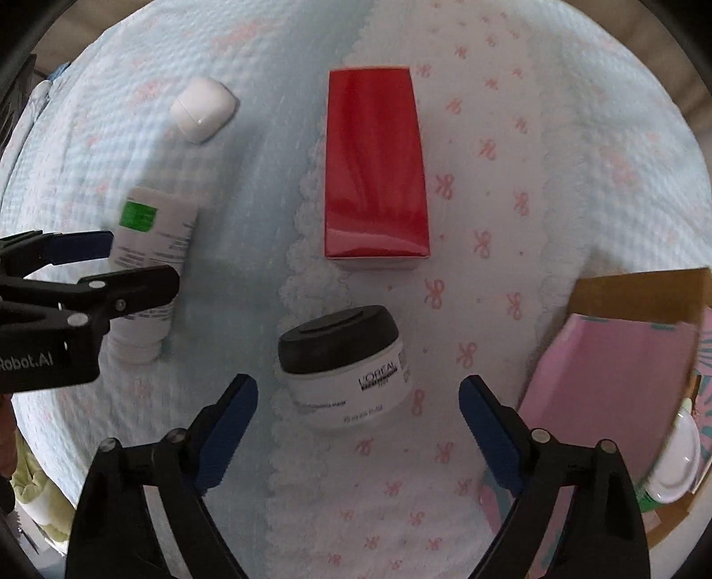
> What depth does the camera see the surface at column 258, row 310 at? Roughly is fine. Say it as you would aloud.
Fifteen centimetres.
> What depth does the camera see the white jar seen at column 343, row 363 at? Roughly is fine. Say it as you would aloud.
Ten centimetres.
> What depth does the camera see the bottle seen at column 151, row 250 at? Roughly is fine. Say it as you would aloud.
Eleven centimetres.
> What depth does the camera see the red carton seen at column 376, row 165 at? Roughly is fine. Say it as you would aloud.
Ten centimetres.
> What depth does the camera see the surface at column 475, row 293 at? Roughly is fine. Say it as you would aloud.
Fourteen centimetres.
> What depth does the camera see the surface at column 329, row 144 at? Roughly is fine. Say it as you would aloud.
Ten centimetres.
